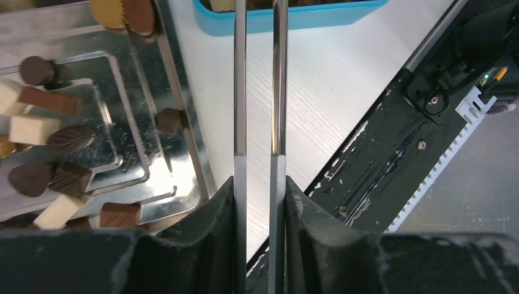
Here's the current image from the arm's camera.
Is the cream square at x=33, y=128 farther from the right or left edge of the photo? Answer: right
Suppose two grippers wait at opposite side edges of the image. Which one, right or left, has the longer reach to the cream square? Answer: right
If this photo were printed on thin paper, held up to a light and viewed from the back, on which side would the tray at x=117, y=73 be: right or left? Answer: right
